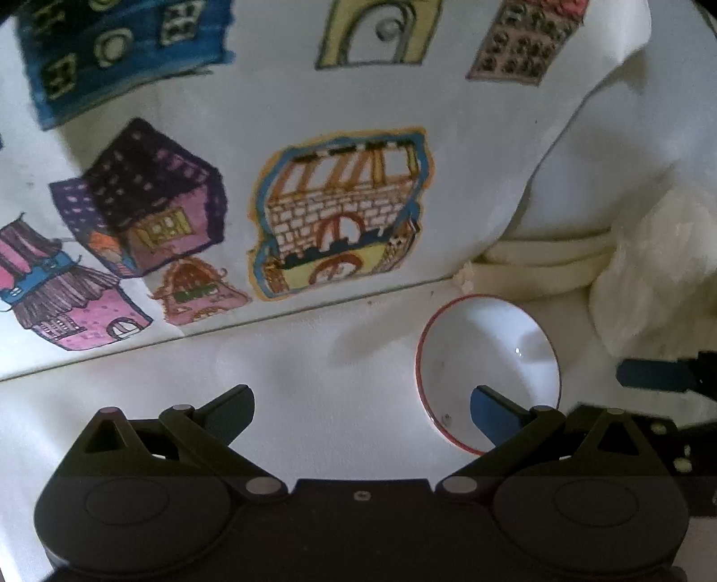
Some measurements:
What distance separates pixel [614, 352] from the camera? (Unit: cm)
20.6
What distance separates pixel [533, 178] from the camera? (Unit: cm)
15.7
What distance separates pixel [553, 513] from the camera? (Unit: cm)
4.5
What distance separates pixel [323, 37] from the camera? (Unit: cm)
6.7
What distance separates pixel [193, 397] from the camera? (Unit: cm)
16.9
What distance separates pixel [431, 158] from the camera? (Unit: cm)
12.5
